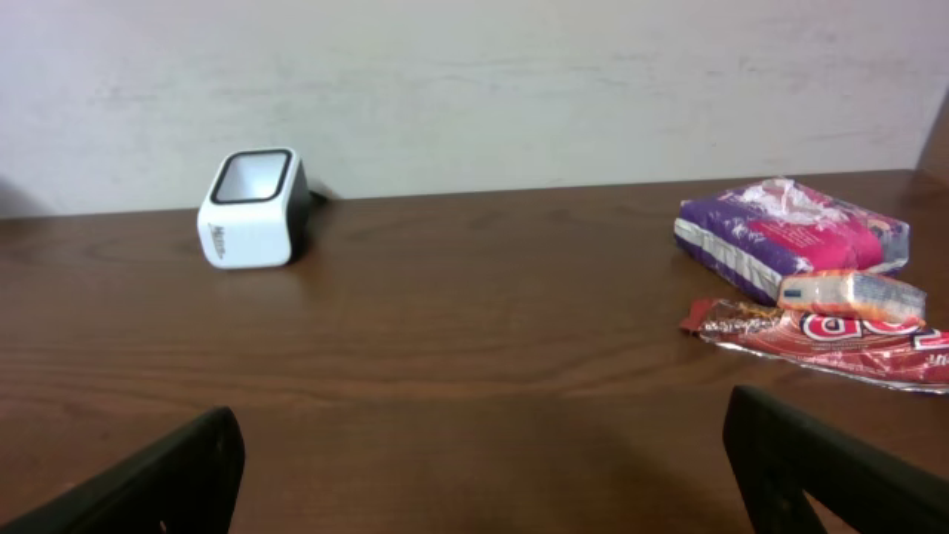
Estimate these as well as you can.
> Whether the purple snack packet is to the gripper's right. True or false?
True
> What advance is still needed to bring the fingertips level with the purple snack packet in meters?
0.287
